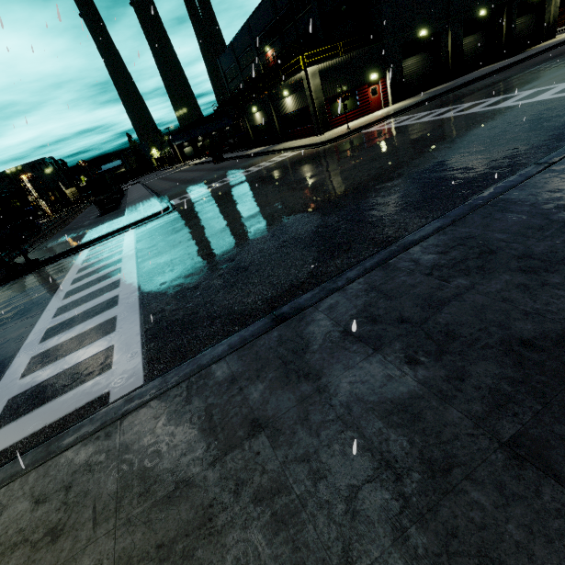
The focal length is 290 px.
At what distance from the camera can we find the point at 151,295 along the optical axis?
23.4ft

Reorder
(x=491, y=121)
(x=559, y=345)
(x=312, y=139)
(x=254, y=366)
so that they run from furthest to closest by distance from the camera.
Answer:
(x=312, y=139) → (x=491, y=121) → (x=254, y=366) → (x=559, y=345)

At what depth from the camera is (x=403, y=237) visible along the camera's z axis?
17.9 ft

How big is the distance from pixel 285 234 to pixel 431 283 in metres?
4.61

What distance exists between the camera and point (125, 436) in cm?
313

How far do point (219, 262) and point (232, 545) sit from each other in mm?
6196

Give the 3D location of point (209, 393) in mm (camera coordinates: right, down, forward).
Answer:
(-824, 1258, 3297)

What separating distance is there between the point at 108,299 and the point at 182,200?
1378cm

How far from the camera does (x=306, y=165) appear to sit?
52.5 ft

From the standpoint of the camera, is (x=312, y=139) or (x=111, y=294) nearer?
(x=111, y=294)

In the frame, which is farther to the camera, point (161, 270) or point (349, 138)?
point (349, 138)

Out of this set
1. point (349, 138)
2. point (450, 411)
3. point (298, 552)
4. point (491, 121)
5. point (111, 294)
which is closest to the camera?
point (298, 552)

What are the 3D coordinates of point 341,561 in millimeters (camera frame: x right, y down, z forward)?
(354, 1687, 1757)

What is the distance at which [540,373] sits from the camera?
7.75ft

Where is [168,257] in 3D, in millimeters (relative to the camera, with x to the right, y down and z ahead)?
(-3665, -796, 9396)

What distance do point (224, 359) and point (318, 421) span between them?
1.57 meters

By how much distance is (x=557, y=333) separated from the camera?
8.58ft

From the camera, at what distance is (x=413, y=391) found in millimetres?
2559

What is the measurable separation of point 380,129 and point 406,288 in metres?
18.6

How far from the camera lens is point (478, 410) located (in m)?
2.27

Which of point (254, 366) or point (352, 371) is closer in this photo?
point (352, 371)

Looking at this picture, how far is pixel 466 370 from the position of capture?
2.58 meters

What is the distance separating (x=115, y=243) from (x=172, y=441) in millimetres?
13927
